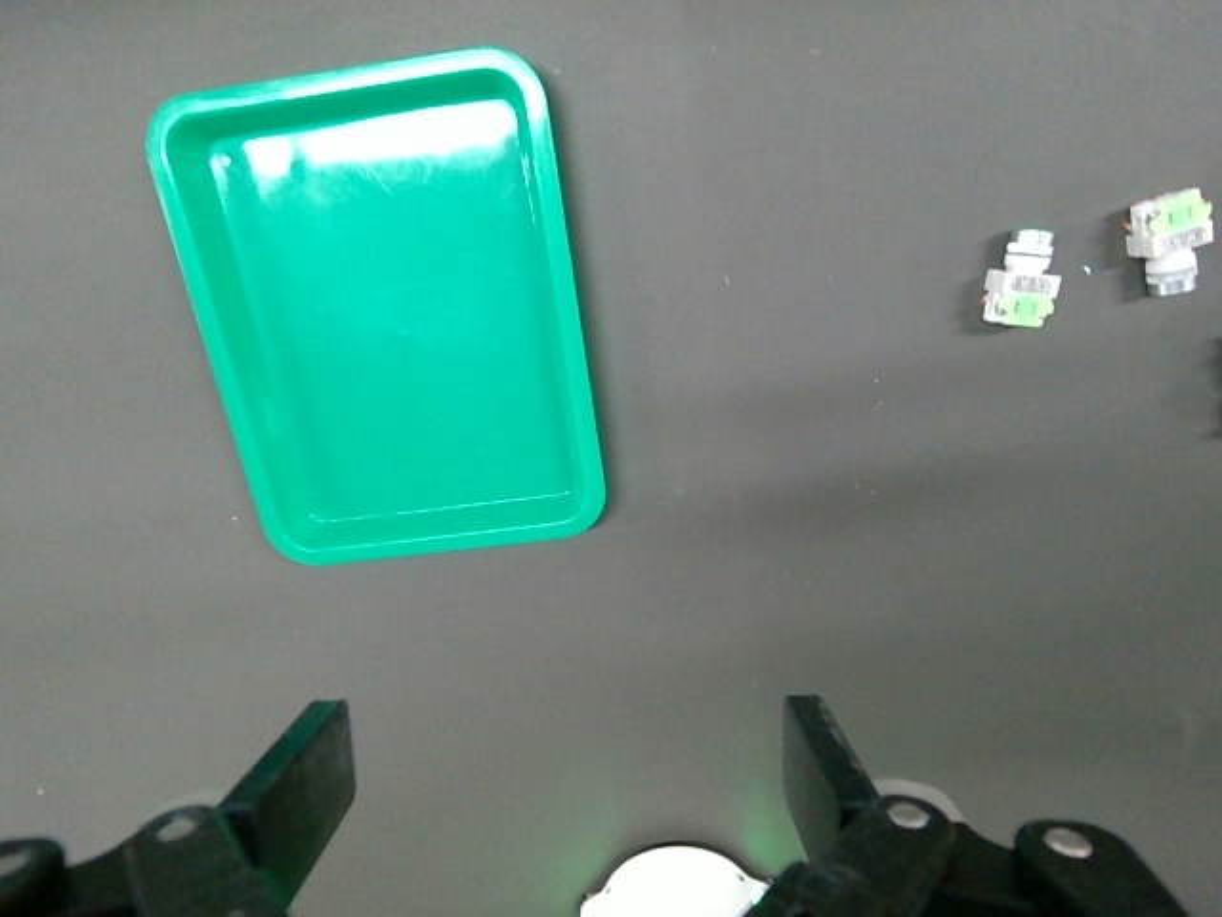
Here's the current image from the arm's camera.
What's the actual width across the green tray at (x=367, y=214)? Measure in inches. About 10.3 inches
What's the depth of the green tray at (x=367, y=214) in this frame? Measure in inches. About 20.1 inches
